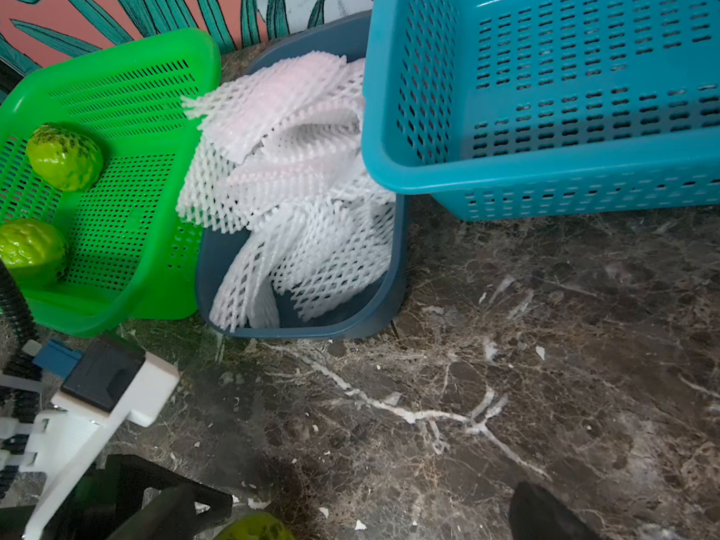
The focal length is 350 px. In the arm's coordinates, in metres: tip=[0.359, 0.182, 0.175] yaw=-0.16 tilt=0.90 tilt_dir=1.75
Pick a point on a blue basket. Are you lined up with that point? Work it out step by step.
Blue basket: at (612, 171)
Going straight down, the gripper lands at: (442, 474)
Error right in the image ≈ 0.097 m
Error up in the image ≈ 0.115 m
Image right, in the arm's axes = (cos(yaw), sin(yaw)) = (cos(-0.16), sin(-0.16)) = (0.987, -0.159)
Image up, in the arm's axes = (-sin(yaw), cos(yaw)) = (0.159, 0.987)
Move = error right * image right + error up * image up = 0.097 * (0.987, -0.159) + 0.115 * (0.159, 0.987) = (0.114, 0.098) m
Target = tip + move = (0.359, 0.182) + (0.114, 0.098) = (0.473, 0.280) m
Length of the move = sqrt(0.114^2 + 0.098^2) = 0.150 m
Lined up (within 0.02 m)? 0.150 >= 0.02, so no
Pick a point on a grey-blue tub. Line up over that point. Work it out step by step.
Grey-blue tub: at (339, 326)
Going straight down, the gripper lands at: (442, 474)
Error right in the image ≈ -0.043 m
Error up in the image ≈ 0.079 m
Image right, in the arm's axes = (cos(yaw), sin(yaw)) = (cos(-0.16), sin(-0.16)) = (0.987, -0.159)
Image up, in the arm's axes = (-sin(yaw), cos(yaw)) = (0.159, 0.987)
Move = error right * image right + error up * image up = -0.043 * (0.987, -0.159) + 0.079 * (0.159, 0.987) = (-0.030, 0.085) m
Target = tip + move = (0.359, 0.182) + (-0.030, 0.085) = (0.329, 0.267) m
Length of the move = sqrt((-0.030)^2 + 0.085^2) = 0.090 m
Lined up before the move (within 0.02 m)? 0.090 >= 0.02, so no
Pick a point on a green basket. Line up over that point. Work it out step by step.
Green basket: at (76, 318)
Going straight down, the gripper lands at: (442, 474)
Error right in the image ≈ -0.249 m
Error up in the image ≈ 0.100 m
Image right, in the arm's axes = (cos(yaw), sin(yaw)) = (cos(-0.16), sin(-0.16)) = (0.987, -0.159)
Image up, in the arm's axes = (-sin(yaw), cos(yaw)) = (0.159, 0.987)
Move = error right * image right + error up * image up = -0.249 * (0.987, -0.159) + 0.100 * (0.159, 0.987) = (-0.230, 0.138) m
Target = tip + move = (0.359, 0.182) + (-0.230, 0.138) = (0.129, 0.320) m
Length of the move = sqrt((-0.230)^2 + 0.138^2) = 0.268 m
Lined up before the move (within 0.02 m)? 0.268 >= 0.02, so no
